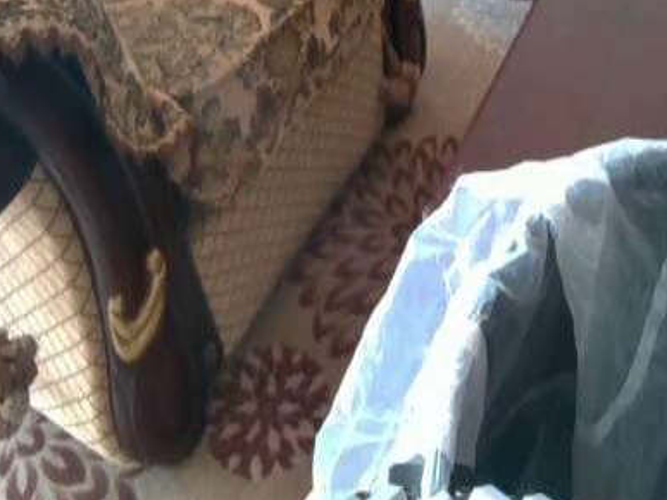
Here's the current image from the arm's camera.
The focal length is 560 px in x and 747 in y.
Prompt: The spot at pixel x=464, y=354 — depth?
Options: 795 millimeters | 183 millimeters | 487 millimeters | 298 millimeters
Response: 183 millimeters

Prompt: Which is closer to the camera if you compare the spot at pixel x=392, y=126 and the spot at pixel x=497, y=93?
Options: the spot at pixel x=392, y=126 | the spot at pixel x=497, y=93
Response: the spot at pixel x=497, y=93

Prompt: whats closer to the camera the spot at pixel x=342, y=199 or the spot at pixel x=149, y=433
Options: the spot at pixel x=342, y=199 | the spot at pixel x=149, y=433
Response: the spot at pixel x=149, y=433

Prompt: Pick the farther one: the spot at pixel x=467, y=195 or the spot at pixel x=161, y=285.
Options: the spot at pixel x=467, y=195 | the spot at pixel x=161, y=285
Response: the spot at pixel x=161, y=285

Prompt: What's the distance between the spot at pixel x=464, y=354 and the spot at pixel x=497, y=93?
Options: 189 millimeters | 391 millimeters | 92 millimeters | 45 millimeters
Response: 391 millimeters

